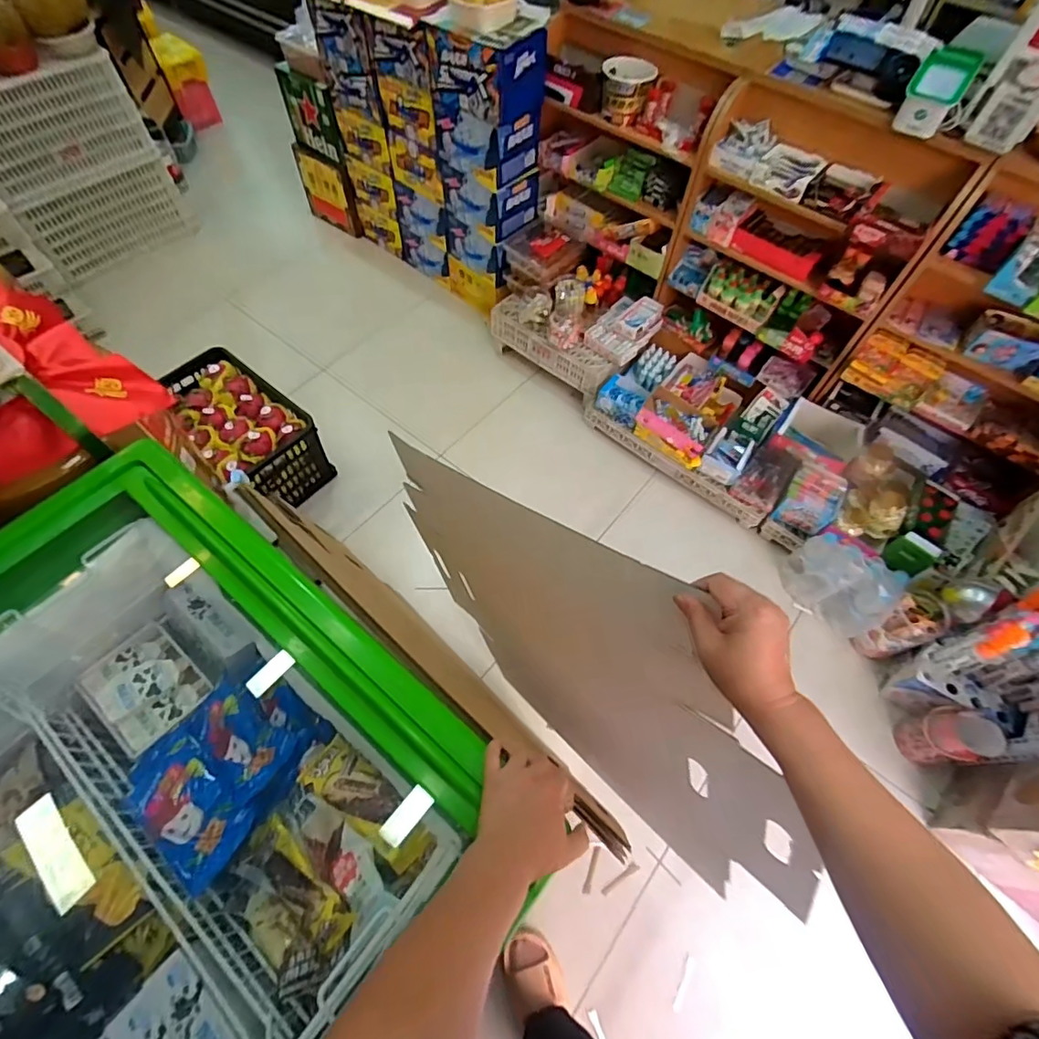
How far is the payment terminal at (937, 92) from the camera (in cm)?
108.6
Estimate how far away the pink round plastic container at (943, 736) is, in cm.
126.6
